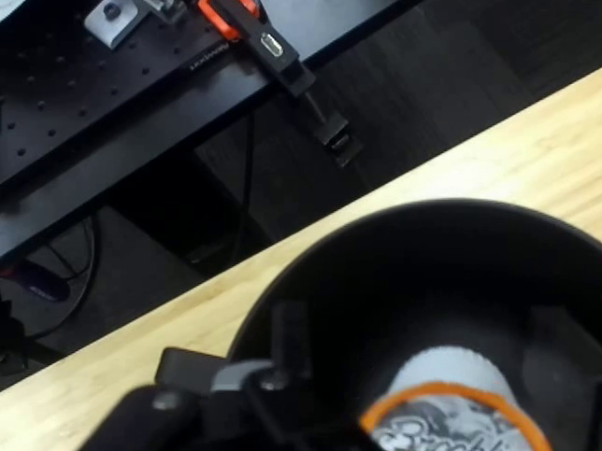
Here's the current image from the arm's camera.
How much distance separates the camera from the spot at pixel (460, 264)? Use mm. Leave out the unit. 232
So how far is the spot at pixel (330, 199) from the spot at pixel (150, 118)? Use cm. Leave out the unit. 84.7
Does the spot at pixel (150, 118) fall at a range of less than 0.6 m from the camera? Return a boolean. true
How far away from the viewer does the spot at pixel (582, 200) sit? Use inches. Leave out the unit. 10.9
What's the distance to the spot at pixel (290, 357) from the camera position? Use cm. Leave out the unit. 13.4
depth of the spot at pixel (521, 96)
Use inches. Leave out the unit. 49.9
